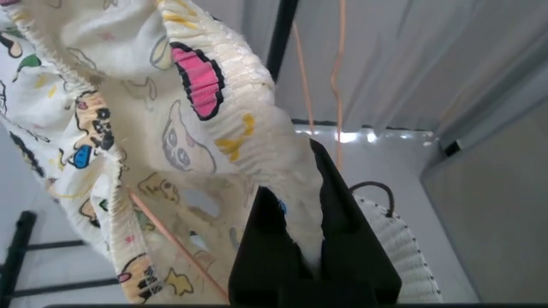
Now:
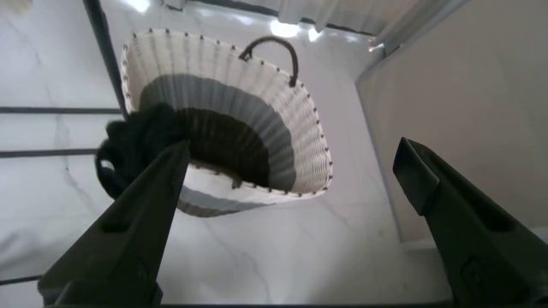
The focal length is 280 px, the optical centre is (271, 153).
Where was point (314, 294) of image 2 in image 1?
out of view
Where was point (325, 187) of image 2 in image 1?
out of view
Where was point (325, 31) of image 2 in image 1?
[383, 133]
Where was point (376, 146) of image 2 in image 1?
[452, 242]
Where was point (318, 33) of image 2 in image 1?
[378, 136]
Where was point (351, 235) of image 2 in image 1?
out of view
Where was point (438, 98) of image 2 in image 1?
[515, 200]
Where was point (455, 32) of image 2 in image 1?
[518, 139]
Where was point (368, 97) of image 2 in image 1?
[435, 193]
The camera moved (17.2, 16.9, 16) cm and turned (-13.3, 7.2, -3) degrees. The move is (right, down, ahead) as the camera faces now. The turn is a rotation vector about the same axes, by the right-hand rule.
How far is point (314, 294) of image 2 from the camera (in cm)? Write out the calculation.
In image 1: out of view, so can't triangulate
Depth ≈ 96.3 cm
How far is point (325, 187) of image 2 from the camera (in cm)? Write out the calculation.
In image 1: out of view, so can't triangulate
Depth ≈ 60.1 cm
